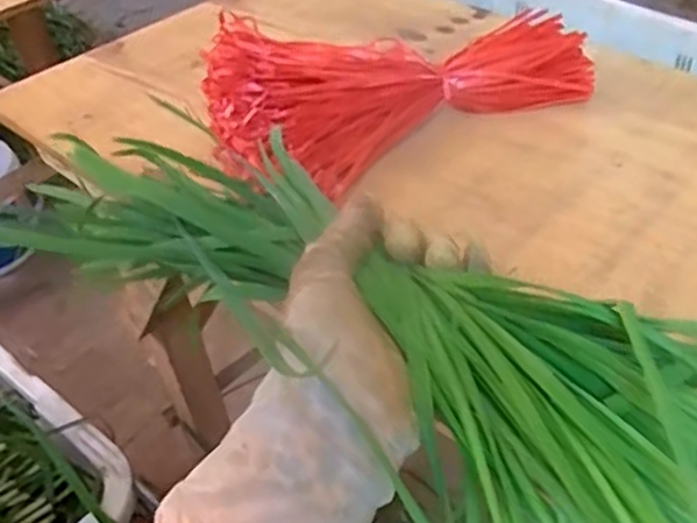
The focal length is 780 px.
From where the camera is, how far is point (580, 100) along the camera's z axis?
688 millimetres

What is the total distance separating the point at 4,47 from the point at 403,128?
173.1 cm

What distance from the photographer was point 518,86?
665 millimetres

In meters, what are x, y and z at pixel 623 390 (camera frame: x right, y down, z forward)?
(0.106, 0.050, 0.294)

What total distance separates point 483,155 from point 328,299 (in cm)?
36.5

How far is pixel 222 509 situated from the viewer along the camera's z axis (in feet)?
0.926

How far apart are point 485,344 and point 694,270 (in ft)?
0.966

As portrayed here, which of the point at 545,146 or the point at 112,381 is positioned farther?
the point at 112,381

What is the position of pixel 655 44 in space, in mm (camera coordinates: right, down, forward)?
(546, -385, 1356)

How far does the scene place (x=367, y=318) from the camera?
30.9 cm

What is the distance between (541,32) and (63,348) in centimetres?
100.4

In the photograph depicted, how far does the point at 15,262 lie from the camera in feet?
4.901

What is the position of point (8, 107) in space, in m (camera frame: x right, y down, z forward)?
(-0.321, -0.146, 0.757)

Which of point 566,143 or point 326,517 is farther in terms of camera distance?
point 566,143

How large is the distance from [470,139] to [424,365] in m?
0.384

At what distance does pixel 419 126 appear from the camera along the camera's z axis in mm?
660

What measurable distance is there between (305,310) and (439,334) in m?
0.054

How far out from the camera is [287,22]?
87.0cm

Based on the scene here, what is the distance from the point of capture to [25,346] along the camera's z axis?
1362 millimetres

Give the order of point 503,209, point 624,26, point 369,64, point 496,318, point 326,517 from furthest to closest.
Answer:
point 624,26, point 369,64, point 503,209, point 496,318, point 326,517

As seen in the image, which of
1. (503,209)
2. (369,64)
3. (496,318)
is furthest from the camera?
(369,64)

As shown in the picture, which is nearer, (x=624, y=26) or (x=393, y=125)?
(x=393, y=125)

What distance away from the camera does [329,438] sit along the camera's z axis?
0.286 metres
